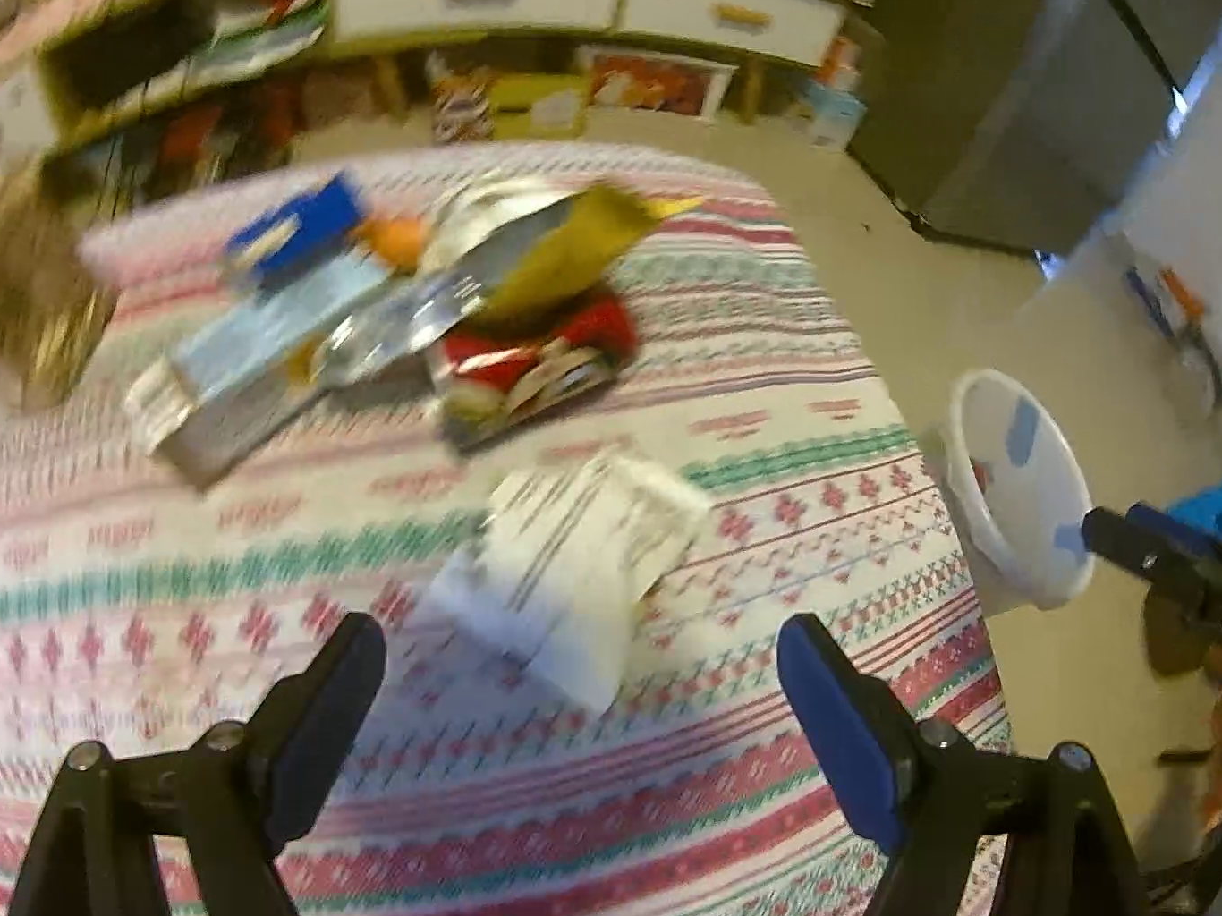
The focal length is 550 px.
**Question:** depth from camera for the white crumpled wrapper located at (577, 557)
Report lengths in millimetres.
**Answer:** That's 189 millimetres.

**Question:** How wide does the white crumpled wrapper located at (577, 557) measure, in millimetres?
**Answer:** 66 millimetres

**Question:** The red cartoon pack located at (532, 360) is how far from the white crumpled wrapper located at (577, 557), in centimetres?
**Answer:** Close to 7.0 centimetres.

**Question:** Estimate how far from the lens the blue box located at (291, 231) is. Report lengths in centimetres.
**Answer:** Approximately 17.1 centimetres.

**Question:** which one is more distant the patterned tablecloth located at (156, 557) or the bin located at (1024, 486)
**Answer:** Looks like the bin.

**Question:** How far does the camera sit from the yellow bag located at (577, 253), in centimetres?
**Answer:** Close to 16.0 centimetres.

